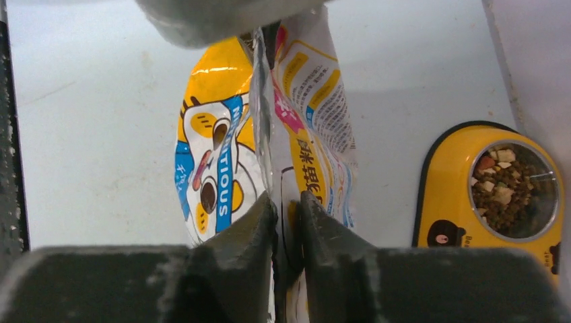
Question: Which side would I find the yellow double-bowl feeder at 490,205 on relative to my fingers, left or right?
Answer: Right

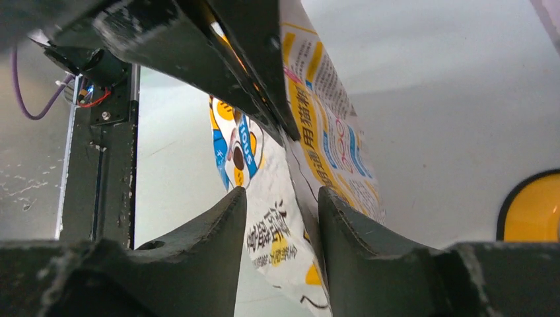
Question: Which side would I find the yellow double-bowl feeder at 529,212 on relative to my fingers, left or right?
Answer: Right

